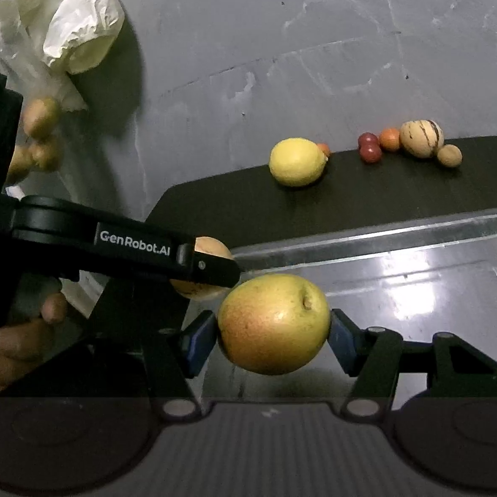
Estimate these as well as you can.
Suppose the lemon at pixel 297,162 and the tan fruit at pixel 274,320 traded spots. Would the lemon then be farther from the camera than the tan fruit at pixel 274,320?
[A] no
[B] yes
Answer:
A
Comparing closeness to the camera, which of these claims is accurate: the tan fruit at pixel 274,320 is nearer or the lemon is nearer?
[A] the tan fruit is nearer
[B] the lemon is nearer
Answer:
A
